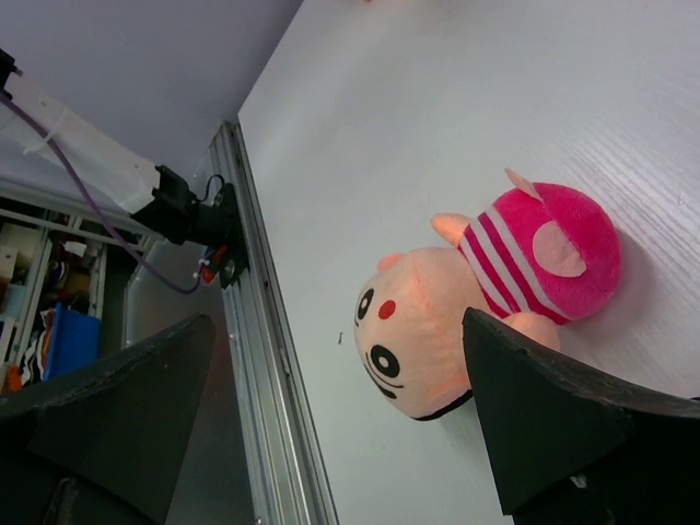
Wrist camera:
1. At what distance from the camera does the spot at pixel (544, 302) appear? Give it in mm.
228
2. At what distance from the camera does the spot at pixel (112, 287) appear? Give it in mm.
2281
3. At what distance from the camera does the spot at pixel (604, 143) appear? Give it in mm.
278
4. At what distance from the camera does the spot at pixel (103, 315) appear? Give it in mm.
2111
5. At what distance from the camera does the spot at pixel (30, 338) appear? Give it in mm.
1860
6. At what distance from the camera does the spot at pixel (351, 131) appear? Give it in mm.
511
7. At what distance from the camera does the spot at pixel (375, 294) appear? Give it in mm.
277
